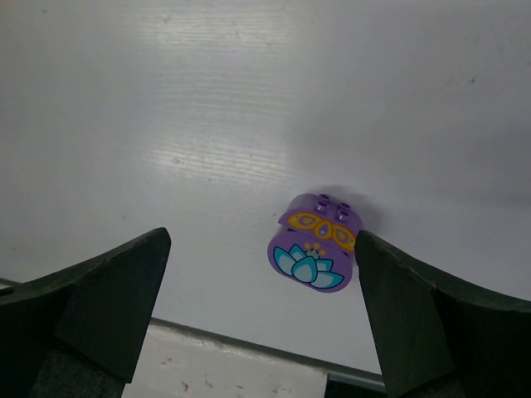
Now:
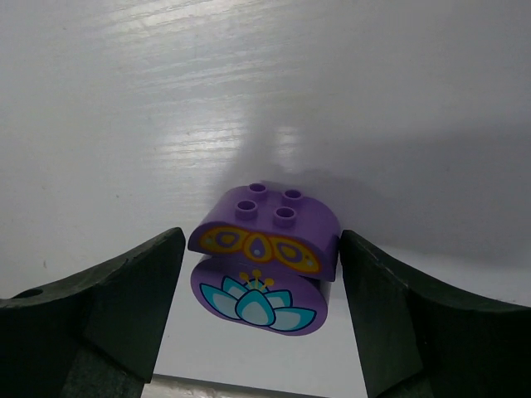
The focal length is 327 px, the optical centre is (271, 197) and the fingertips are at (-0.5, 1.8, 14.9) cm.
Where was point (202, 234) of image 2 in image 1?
[292, 215]
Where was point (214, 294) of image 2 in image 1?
[281, 255]
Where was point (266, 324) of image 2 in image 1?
[308, 281]
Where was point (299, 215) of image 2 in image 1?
[351, 217]
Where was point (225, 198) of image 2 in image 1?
[301, 198]
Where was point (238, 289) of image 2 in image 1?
[300, 254]
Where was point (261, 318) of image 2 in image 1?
[307, 277]
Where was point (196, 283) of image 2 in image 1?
[272, 246]
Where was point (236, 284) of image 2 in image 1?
[300, 251]
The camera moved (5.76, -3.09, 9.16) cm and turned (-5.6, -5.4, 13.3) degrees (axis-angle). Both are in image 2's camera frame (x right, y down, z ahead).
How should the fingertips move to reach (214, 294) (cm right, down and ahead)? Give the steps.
In image 1: (281, 255)
Lens distortion: small
Without the rotation = (281, 255) rotated by (5.6, 5.4, -13.3) degrees = (321, 216)
Shift in x = 321 - 214 = 107 px
Pixels from centre = 321 - 271 = 50 px
Depth = (focal length * move right - pixels from centre * move ahead) / shift = (327 * 5.76 - 50 * 9.16) / 107 = (1883.52 - 458) / 107 = 1425.52 / 107 = 13.3 cm
Right of the camera = (x - centre x) * depth / focal length = (214 - 271) * 13.3 / 327 = -2.3 cm
Down from the camera = (y - centre y) * depth / focal length = (294 - 197) * 13.3 / 327 = 3.9 cm
Offset = (right, down, depth) - fingertips = (-2.3, 3.9, 13.3) - (-0.5, 1.8, 14.9) = (-1.8, 2.1, -1.6) cm
Between the fingers? maybe
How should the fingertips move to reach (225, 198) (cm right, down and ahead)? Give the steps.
In image 1: (301, 198)
Lens distortion: small
Without the rotation = (301, 198) rotated by (5.6, 5.4, -13.3) degrees = (328, 155)
Shift in x = 328 - 225 = 103 px
Pixels from centre = 328 - 271 = 57 px
Depth = (focal length * move right - pixels from centre * move ahead) / shift = (327 * 5.76 - 57 * 9.16) / 103 = (1883.52 - 522.12) / 103 = 1361.4 / 103 = 13.2 cm
Right of the camera = (x - centre x) * depth / focal length = (225 - 271) * 13.2 / 327 = -1.9 cm
Down from the camera = (y - centre y) * depth / focal length = (198 - 197) * 13.2 / 327 = 0.0 cm
Offset = (right, down, depth) - fingertips = (-1.9, 0.0, 13.2) - (-0.5, 1.8, 14.9) = (-1.4, -1.8, -1.7) cm
Between the fingers? no
